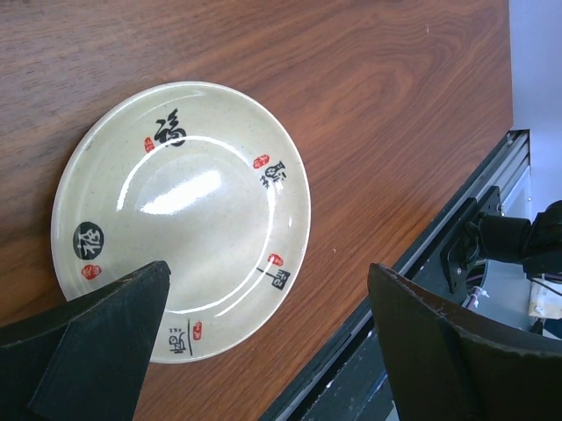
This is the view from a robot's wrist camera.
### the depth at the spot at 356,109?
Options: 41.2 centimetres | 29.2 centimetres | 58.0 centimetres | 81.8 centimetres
29.2 centimetres

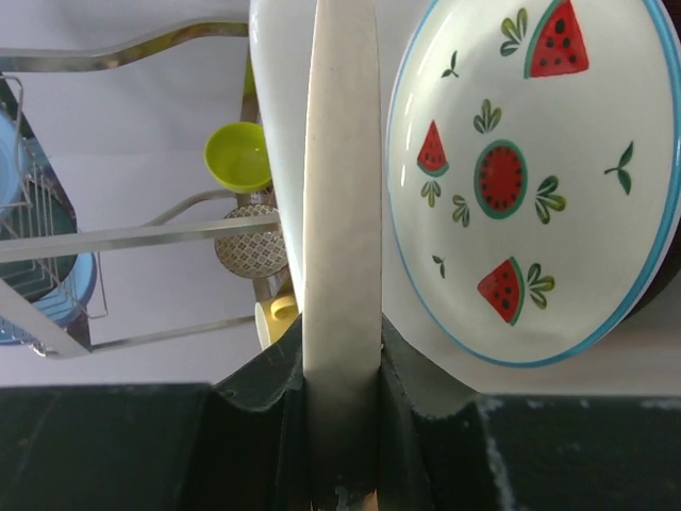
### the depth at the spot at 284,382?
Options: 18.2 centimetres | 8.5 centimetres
8.5 centimetres

